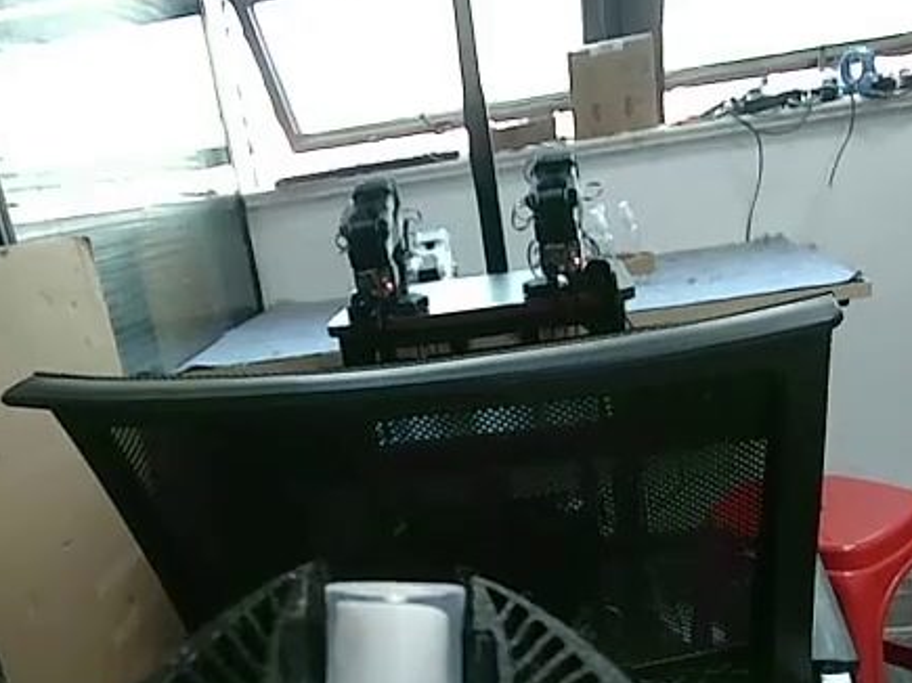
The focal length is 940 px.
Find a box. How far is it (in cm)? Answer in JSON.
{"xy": [613, 72], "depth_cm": 204.4}
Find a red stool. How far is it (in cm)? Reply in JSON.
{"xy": [879, 537], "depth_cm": 138.7}
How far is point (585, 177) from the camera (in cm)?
212.1
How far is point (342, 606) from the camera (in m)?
0.133
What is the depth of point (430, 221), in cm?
220.2
